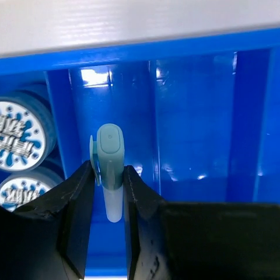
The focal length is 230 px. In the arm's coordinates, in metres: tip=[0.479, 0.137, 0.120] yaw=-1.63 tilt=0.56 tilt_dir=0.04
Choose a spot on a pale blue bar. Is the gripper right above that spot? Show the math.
Pale blue bar: pixel (109, 157)
Spot straight below the gripper: (108, 167)
Offset right in the image ~ 0.003 m
Offset up in the image ~ 0.014 m
Image right, in the arm's axes = (cos(yaw), sin(yaw)) = (cos(-1.63), sin(-1.63)) = (-0.059, -0.998)
Image up, in the arm's axes = (-sin(yaw), cos(yaw)) = (0.998, -0.059)
Move = offset right * image right + offset up * image up = 0.003 * (-0.059, -0.998) + 0.014 * (0.998, -0.059) = (0.014, -0.004) m
New position = tip + move = (0.479, 0.137) + (0.014, -0.004) = (0.493, 0.133) m
Distance to move = sqrt(0.014**2 + (-0.004)**2) = 0.015 m
Lined up (within 0.02 m)? 0.015 < 0.02, so yes
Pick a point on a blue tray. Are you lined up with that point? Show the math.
Blue tray: pixel (193, 134)
Spot straight below the gripper: (108, 167)
Offset right in the image ~ 0.079 m
Offset up in the image ~ -0.005 m (measured parallel to the ground, though from here the point appears above the landing spot)
Image right, in the arm's axes = (cos(yaw), sin(yaw)) = (cos(-1.63), sin(-1.63)) = (-0.059, -0.998)
Image up, in the arm's axes = (-sin(yaw), cos(yaw)) = (0.998, -0.059)
Move = offset right * image right + offset up * image up = 0.079 * (-0.059, -0.998) + (-0.005) * (0.998, -0.059) = (-0.010, -0.079) m
New position = tip + move = (0.479, 0.137) + (-0.010, -0.079) = (0.469, 0.058) m
Distance to move = sqrt((-0.010)**2 + (-0.079)**2) = 0.080 m
Lined up (within 0.02 m)? 0.080 >= 0.02, so no
